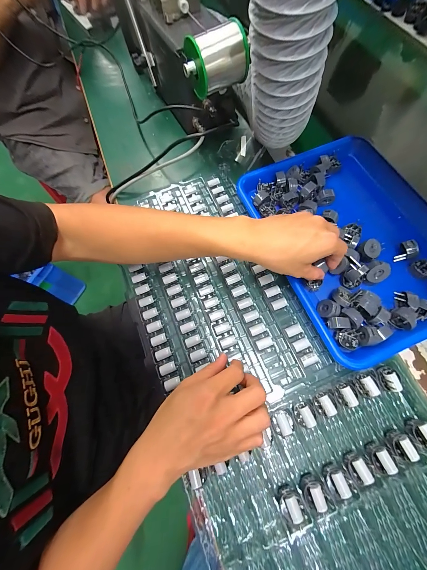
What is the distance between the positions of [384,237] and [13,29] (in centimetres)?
105.0

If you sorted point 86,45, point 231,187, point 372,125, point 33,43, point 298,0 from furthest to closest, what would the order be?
point 372,125, point 33,43, point 86,45, point 231,187, point 298,0

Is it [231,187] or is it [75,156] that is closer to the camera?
[231,187]

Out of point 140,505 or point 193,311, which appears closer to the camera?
point 140,505

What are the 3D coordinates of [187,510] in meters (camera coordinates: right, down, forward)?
(-0.100, 0.875, 0.895)

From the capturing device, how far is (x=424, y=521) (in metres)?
0.24

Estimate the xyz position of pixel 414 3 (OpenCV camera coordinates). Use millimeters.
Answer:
(488, -683, 560)

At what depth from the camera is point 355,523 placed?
24.5 centimetres

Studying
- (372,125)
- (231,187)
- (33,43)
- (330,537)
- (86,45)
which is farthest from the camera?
(372,125)

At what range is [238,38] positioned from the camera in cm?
31.7

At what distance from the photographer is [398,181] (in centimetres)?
37.3

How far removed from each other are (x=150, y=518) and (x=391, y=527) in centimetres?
104.3

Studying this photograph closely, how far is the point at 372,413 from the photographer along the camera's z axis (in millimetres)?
281

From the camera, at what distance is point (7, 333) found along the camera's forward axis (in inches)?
10.25

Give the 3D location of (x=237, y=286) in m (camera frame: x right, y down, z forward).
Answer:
(0.035, 0.002, 0.332)

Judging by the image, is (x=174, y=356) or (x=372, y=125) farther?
(x=372, y=125)

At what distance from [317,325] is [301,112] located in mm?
275

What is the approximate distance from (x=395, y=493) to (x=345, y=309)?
205 millimetres

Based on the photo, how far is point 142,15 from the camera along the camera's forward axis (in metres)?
0.39

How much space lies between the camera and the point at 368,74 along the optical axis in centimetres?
101.2

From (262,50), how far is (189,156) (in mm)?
226

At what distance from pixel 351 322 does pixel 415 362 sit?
10.0cm

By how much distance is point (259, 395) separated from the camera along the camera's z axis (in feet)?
0.75
